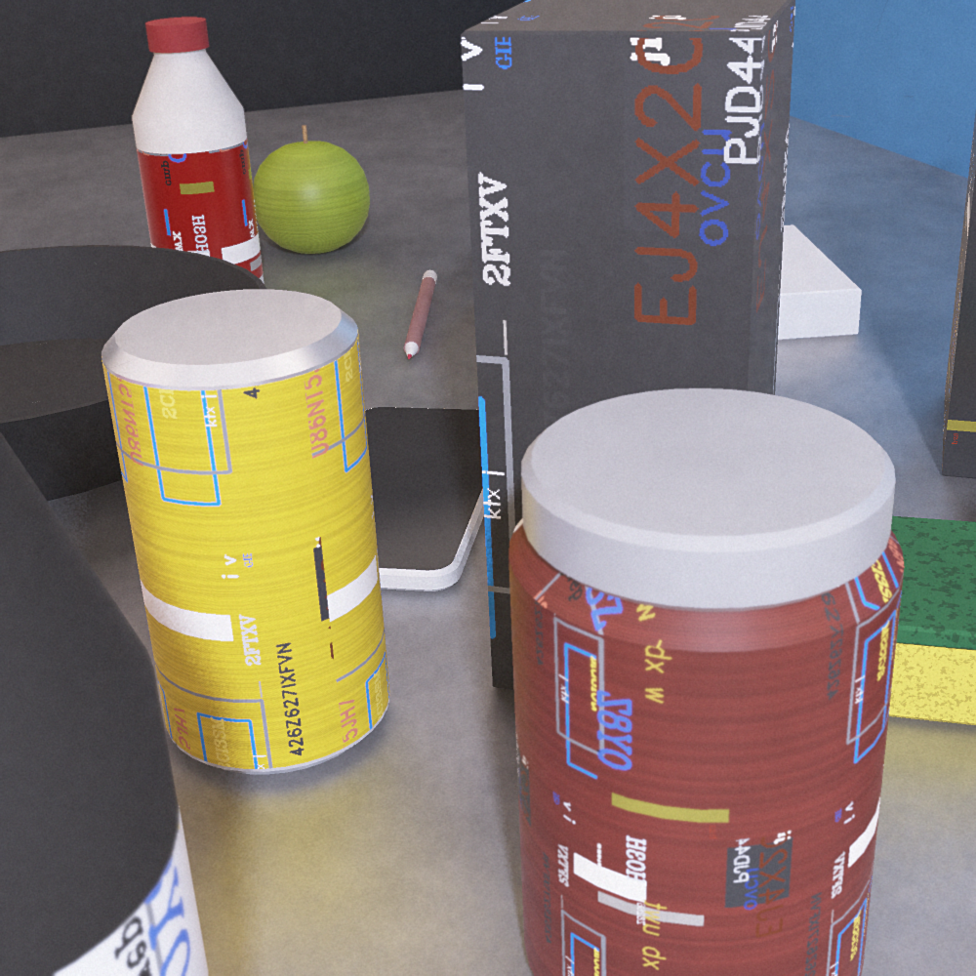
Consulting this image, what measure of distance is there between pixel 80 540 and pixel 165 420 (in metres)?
0.199

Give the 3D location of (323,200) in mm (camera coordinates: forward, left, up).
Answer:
(806, 95, 166)

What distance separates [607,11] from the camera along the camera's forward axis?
1.175 feet

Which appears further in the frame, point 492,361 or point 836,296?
point 836,296

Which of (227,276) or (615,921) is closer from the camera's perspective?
(615,921)

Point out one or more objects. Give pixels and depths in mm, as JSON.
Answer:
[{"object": "jar", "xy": [702, 685], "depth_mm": 244}, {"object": "pen", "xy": [420, 314], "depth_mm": 712}]

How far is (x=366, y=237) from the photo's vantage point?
87.2 cm

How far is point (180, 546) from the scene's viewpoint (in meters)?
0.356

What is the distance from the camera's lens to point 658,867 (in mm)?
265

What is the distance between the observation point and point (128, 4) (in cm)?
119.1

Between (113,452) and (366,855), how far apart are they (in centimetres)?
25.0

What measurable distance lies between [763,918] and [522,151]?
0.189 meters

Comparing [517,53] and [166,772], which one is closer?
[166,772]

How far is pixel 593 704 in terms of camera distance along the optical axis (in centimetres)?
25.6

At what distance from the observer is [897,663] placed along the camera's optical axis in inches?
15.36

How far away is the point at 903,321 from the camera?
69.5 cm

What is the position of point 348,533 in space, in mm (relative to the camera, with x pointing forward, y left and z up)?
(368, 37, -12)

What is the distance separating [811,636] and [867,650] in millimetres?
16
